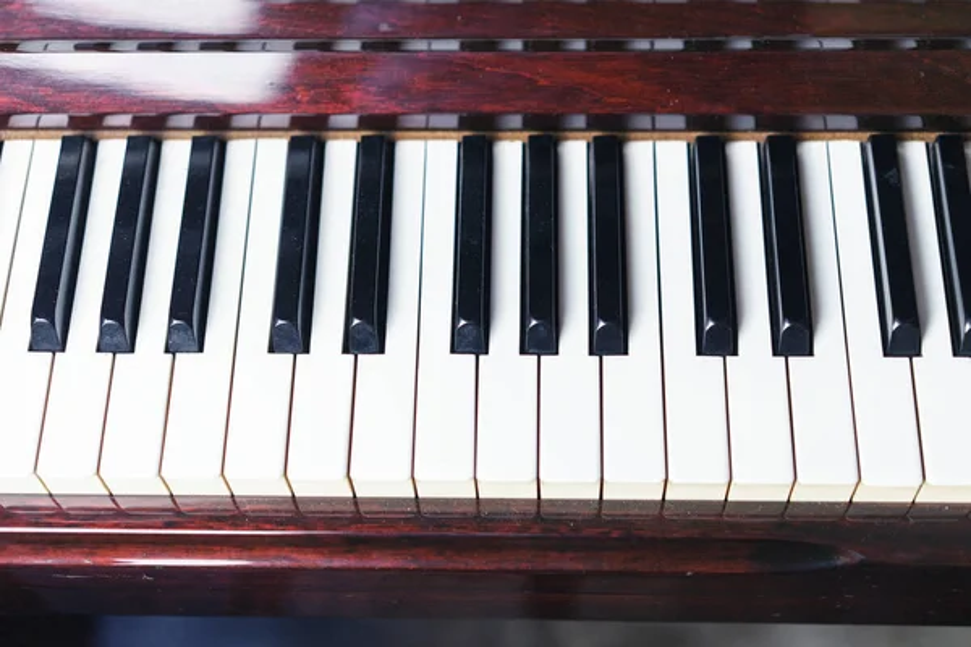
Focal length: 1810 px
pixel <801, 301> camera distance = 70.7 centimetres.
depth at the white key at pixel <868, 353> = 70.5 centimetres.
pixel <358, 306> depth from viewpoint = 71.0 centimetres.
